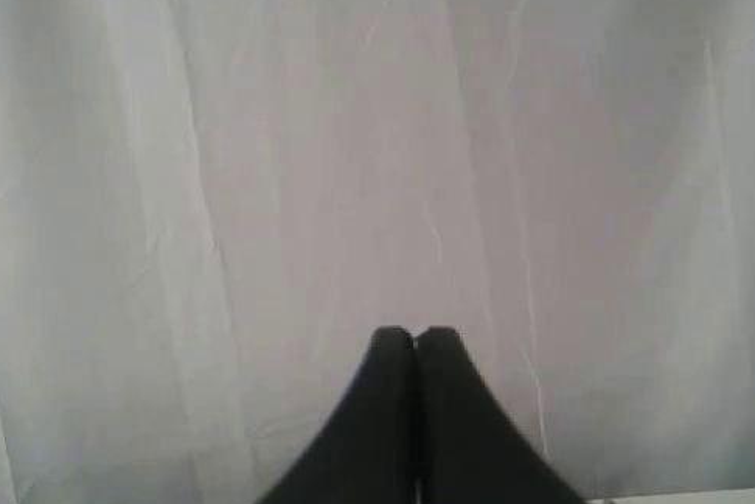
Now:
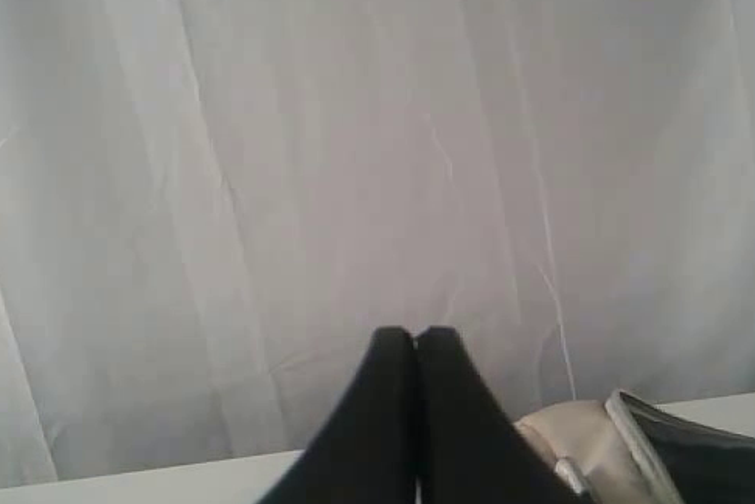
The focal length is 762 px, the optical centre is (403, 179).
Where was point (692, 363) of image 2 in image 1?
[670, 453]
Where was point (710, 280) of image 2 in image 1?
[691, 371]
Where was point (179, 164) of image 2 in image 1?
[173, 225]
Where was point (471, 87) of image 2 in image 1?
[464, 168]
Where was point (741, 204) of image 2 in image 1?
[723, 297]
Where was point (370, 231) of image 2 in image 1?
[357, 302]
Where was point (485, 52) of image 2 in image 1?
[480, 134]
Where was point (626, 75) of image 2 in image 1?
[615, 165]
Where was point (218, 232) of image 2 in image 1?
[206, 295]
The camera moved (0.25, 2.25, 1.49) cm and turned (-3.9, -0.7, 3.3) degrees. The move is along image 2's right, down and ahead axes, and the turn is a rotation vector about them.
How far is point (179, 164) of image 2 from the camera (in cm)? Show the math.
Match in image 1: (173, 225)
Lens distortion: small
Corrected for the turn = (173, 225) rotated by (3.9, 0.7, -3.3) degrees = (185, 186)
Disparity in y = 186 - 164 = 22 px
Pixels from centre = 186 - 179 = 7 px
Depth = (focal length * move down - pixels from centre * move ahead) / disparity = (762 * 2.25 - 7 * 1.49) / 22 = (1714.5 - 10.43) / 22 = 1704.07 / 22 = 77.5 cm
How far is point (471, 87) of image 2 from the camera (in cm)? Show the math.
Match in image 1: (464, 168)
Lens distortion: small
Corrected for the turn = (464, 168) rotated by (3.9, 0.7, -3.3) degrees = (471, 112)
Disparity in y = 112 - 87 = 25 px
Pixels from centre = 112 - 179 = -67 px
Depth = (focal length * move down - pixels from centre * move ahead) / disparity = (762 * 2.25 - (-67) * 1.49) / 25 = (1714.5 - (-99.83)) / 25 = 1814.33 / 25 = 72.6 cm
